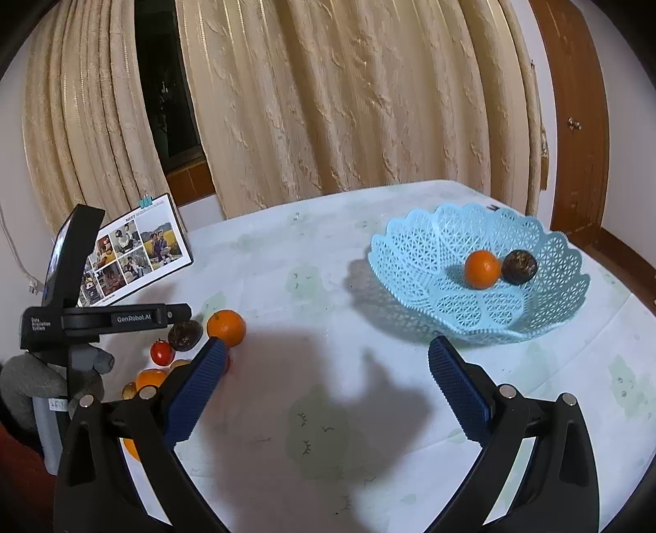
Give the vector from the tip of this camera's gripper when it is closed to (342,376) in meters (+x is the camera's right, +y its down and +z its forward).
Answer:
(0.012, 0.047, 0.053)

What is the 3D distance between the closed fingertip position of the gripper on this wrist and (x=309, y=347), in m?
0.09

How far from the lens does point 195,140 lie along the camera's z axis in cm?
79.9

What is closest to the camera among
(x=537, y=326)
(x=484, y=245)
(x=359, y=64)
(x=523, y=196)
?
(x=537, y=326)

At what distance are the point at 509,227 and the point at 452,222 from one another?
0.07 metres

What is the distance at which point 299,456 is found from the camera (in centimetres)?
13.2

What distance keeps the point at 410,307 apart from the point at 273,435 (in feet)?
0.43

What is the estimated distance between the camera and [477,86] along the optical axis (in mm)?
543

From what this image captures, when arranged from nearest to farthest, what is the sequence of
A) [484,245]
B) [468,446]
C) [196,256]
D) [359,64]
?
[468,446]
[484,245]
[196,256]
[359,64]

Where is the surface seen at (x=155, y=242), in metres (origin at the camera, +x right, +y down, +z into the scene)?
(-0.318, -0.049, 0.392)

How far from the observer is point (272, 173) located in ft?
2.15

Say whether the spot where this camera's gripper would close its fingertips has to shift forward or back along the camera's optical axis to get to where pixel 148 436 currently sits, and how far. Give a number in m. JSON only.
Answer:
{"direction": "back", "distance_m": 0.086}

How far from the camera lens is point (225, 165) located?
636 mm

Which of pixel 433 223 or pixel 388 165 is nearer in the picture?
pixel 433 223

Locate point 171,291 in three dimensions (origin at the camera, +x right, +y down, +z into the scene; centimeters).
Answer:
(-24.8, 3.7, 35.3)

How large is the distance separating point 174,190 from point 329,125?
1.771 ft

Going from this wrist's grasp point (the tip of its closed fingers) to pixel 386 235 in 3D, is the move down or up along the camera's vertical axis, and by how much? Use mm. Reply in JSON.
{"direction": "up", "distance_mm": 72}

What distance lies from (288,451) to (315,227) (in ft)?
1.17

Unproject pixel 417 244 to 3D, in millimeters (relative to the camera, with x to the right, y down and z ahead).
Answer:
(105, -28, 275)

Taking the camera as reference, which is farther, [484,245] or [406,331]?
[484,245]

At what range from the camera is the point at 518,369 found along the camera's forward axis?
14.1 centimetres

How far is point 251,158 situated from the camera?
66.1cm

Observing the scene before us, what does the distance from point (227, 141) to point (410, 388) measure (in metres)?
0.73

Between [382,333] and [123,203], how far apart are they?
0.78 meters

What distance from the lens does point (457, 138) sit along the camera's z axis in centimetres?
66.3

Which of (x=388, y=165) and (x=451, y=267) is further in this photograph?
(x=388, y=165)

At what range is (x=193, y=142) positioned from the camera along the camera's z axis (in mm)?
793
